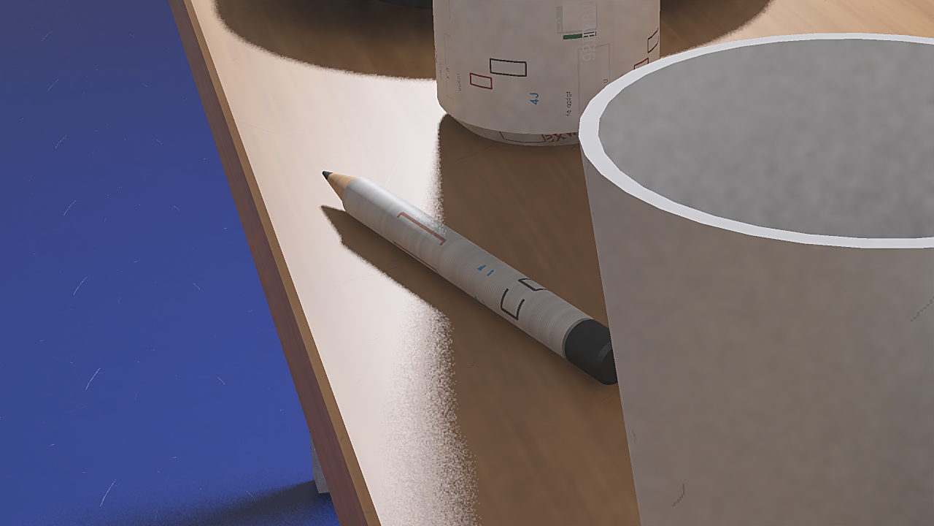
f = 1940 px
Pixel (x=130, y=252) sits 2672 millimetres from the camera.
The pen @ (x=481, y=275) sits 448 millimetres from the camera.
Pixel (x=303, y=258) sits 481 millimetres from the camera.
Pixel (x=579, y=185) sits 515 millimetres from the camera.
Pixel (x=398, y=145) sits 545 millimetres from the camera.
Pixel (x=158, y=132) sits 3069 millimetres from the camera.
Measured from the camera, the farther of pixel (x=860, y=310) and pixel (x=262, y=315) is pixel (x=262, y=315).
